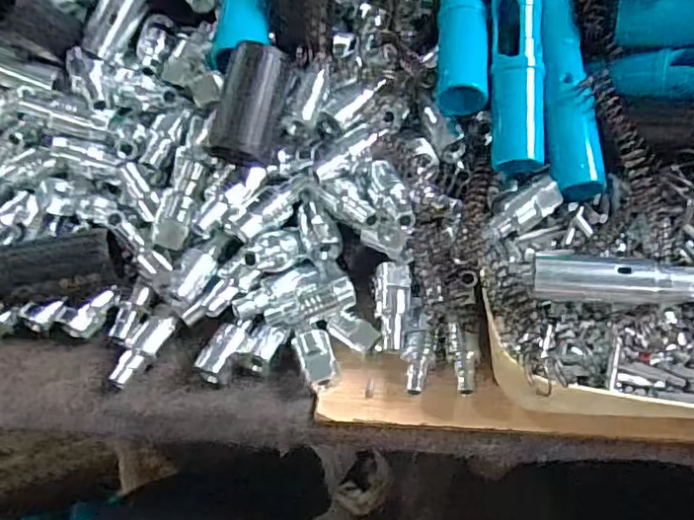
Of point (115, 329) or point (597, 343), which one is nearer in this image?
point (597, 343)

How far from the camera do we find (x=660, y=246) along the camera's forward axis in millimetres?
313

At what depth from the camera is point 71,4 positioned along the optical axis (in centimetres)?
46.9

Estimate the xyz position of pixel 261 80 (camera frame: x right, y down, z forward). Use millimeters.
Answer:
(-44, -97, 353)

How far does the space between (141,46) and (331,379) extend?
0.896ft

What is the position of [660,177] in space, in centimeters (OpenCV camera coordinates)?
(18.2, -4.8, 32.9)

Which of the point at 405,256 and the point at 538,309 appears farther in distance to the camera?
the point at 405,256

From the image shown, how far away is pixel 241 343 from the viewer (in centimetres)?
36.8

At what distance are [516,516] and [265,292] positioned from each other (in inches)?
25.05

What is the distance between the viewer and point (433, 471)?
2.919 feet

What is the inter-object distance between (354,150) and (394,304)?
0.093 m

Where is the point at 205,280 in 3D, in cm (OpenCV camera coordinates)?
(-8.1, 1.4, 37.4)

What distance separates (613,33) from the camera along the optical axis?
0.358m

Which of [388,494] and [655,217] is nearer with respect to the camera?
[655,217]

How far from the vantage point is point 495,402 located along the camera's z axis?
0.333 metres

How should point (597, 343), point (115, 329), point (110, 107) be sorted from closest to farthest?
point (597, 343) → point (115, 329) → point (110, 107)

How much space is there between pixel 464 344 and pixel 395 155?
12.4 centimetres

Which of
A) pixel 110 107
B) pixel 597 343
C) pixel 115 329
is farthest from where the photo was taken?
pixel 110 107

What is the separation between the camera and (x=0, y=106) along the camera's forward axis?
44.7cm

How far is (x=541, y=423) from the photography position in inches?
12.81

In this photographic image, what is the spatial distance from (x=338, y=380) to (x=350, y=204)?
102 mm

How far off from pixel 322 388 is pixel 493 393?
9.9 cm

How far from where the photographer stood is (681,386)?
0.912 feet
